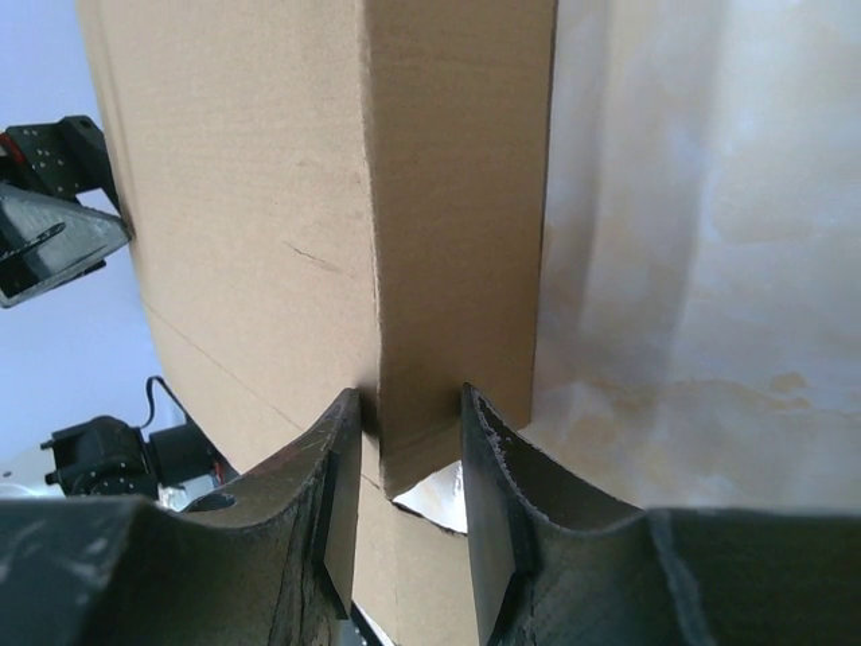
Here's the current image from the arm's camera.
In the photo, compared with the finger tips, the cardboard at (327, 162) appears higher.
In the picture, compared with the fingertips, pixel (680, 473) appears lower.
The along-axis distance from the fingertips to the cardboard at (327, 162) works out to 25 millimeters.
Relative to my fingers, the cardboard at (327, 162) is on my left.
